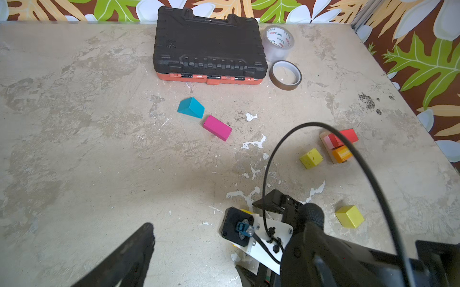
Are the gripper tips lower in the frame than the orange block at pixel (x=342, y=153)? Yes
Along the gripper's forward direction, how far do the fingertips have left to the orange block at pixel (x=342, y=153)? 25.0 centimeters
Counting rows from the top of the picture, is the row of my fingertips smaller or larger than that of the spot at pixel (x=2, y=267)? Smaller
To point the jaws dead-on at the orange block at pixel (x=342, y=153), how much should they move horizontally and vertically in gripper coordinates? Right 26.1 centimeters, down 9.9 centimeters
